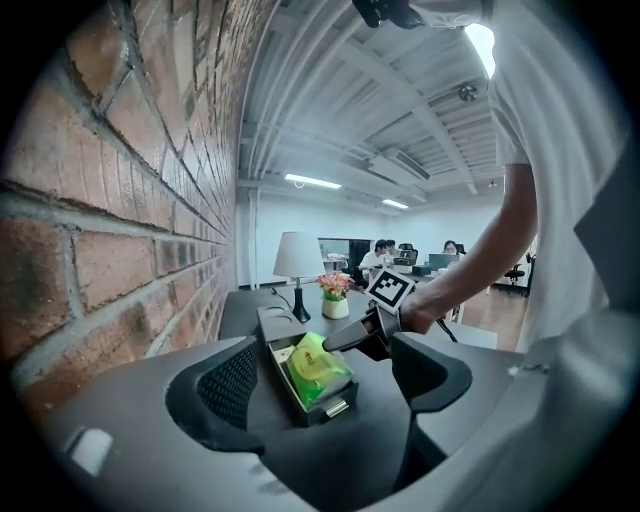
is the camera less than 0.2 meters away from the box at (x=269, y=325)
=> No.
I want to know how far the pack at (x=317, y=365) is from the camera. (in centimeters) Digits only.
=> 24.3
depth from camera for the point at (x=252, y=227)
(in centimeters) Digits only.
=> 348.5
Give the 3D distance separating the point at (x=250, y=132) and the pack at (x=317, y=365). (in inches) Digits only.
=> 110.4
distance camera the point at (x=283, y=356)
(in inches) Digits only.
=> 13.9
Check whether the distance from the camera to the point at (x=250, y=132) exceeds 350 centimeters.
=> No.
